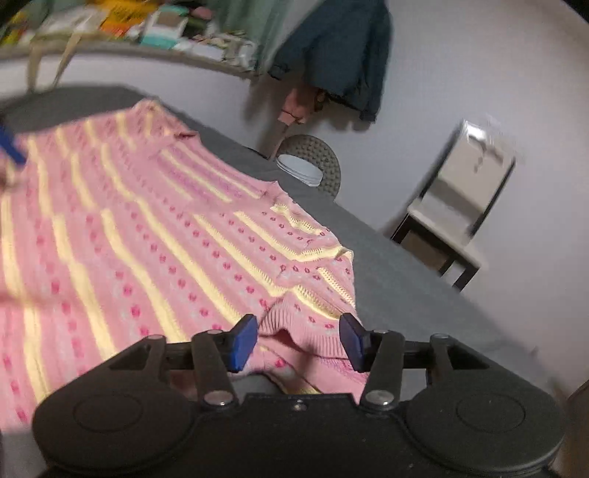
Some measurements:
lens-to-spot at (285, 84) distance: 146.8 centimeters
lens-to-spot at (345, 87) distance: 114.4 centimeters
lens-to-spot at (99, 169) distance: 23.8 centimeters
lens-to-spot at (155, 116) distance: 35.2 centimeters
lens-to-spot at (210, 75) distance: 101.4 centimeters
lens-to-spot at (314, 51) distance: 98.1 centimeters
